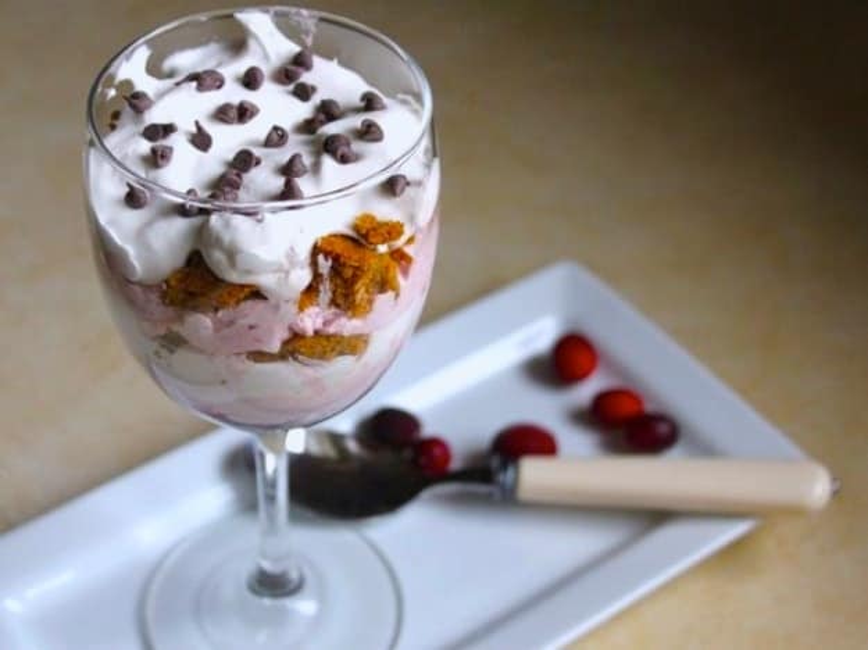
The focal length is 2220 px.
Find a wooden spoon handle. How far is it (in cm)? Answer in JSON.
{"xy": [675, 484], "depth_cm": 61.3}
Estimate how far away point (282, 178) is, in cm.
51.4
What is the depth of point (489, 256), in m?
0.73
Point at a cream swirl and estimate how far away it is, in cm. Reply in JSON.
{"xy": [200, 170], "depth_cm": 51.8}
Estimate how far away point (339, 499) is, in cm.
63.1
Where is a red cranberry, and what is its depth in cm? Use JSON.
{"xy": [524, 442], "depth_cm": 64.4}
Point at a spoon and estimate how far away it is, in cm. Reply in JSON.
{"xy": [556, 479], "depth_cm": 61.8}
